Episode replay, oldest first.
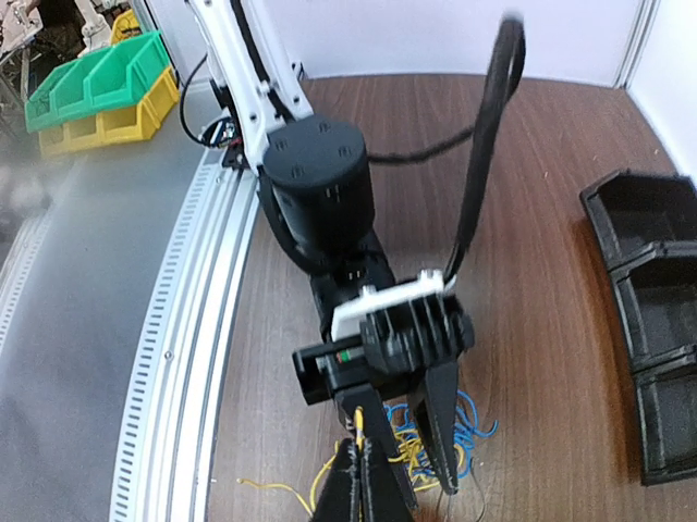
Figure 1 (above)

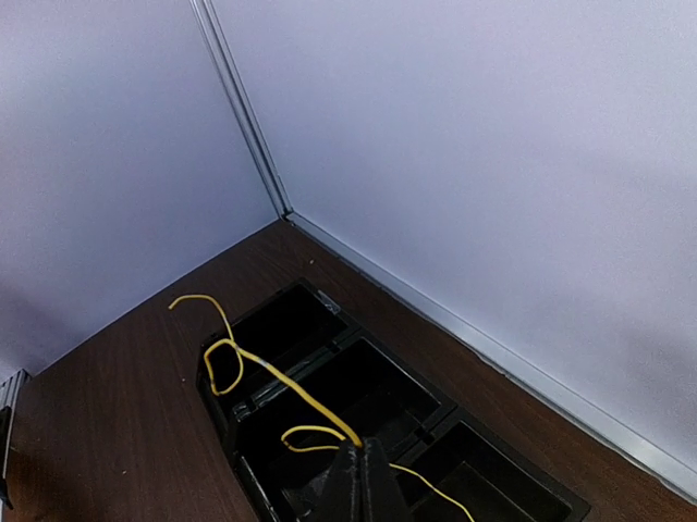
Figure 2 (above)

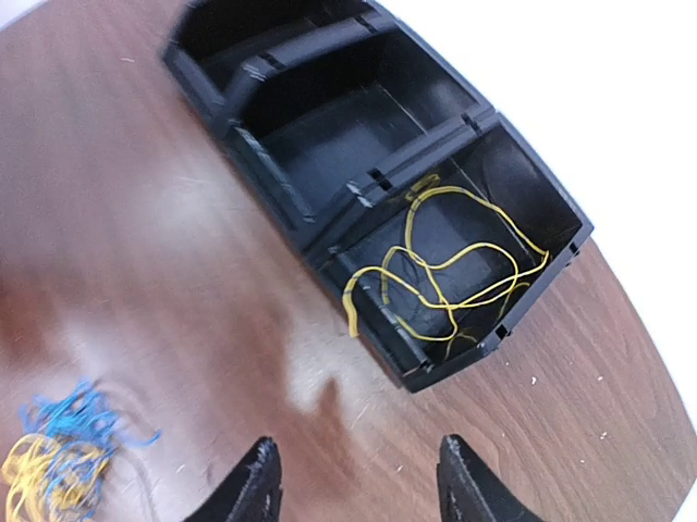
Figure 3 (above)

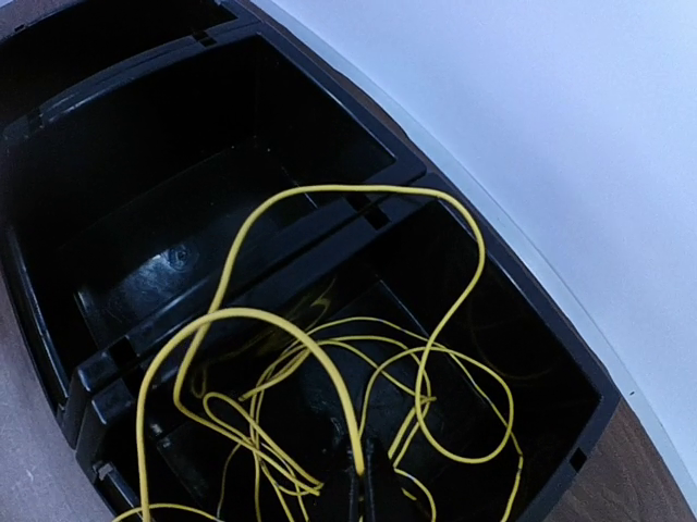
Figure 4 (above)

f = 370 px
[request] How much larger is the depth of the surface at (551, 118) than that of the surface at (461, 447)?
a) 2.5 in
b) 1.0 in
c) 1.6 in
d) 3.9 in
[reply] b)
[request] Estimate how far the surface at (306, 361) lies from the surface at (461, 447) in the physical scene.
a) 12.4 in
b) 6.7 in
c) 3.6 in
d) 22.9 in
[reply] c)
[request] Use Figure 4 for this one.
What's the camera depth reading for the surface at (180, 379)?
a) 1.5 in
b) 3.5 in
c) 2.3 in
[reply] b)
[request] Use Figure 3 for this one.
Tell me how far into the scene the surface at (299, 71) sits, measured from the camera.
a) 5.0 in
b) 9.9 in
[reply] b)
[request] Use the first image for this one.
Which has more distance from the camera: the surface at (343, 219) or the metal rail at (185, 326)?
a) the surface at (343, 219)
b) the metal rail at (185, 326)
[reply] b)
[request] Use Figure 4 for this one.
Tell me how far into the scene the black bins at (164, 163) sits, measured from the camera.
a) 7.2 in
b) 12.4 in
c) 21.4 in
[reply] a)
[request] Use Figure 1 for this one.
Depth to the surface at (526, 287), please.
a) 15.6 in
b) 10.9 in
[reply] a)
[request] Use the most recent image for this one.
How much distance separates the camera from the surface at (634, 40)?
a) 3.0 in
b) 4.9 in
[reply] b)
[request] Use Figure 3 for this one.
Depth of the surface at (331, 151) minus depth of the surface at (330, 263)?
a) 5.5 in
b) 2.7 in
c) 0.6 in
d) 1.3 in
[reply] b)
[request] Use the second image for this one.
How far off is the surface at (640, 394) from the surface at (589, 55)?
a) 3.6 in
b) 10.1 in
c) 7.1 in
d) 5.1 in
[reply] b)
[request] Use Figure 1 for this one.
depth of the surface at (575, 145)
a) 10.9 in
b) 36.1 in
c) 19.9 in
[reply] c)
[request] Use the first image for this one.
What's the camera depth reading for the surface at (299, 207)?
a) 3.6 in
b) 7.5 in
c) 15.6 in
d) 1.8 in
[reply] b)
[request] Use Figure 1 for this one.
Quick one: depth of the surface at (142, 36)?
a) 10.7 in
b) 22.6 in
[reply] b)
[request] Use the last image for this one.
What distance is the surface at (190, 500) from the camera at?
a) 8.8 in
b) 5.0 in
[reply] b)
